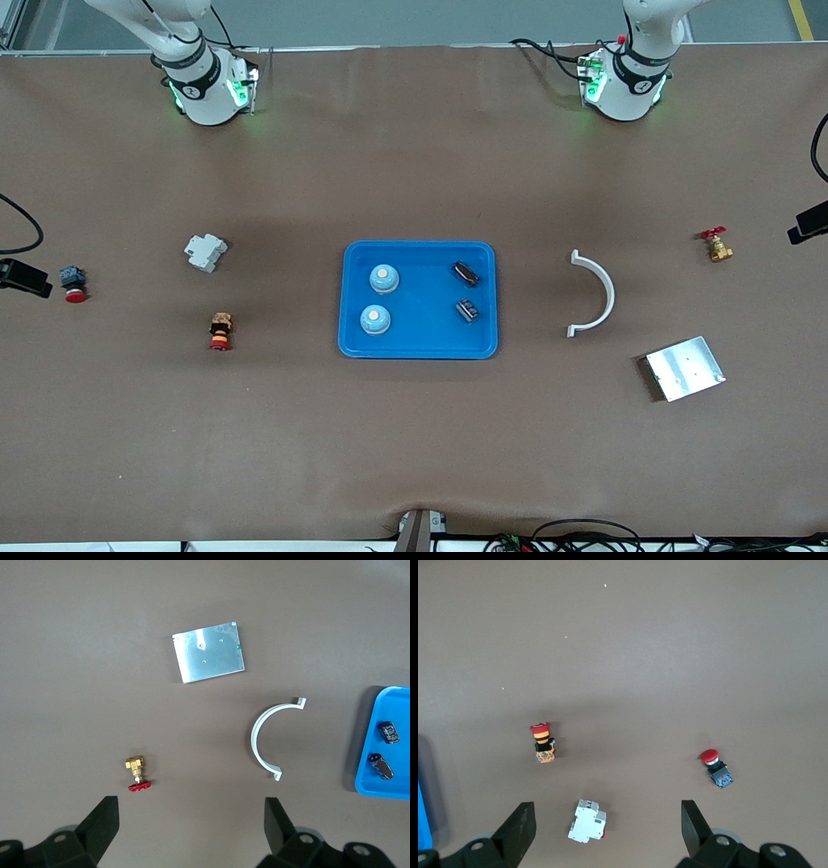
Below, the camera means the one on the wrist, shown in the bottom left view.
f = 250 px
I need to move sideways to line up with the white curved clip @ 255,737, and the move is twelve centimetres to the right.
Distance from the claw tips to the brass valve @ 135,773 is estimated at forty-three centimetres.
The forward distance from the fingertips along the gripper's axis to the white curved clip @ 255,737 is thirty-nine centimetres.
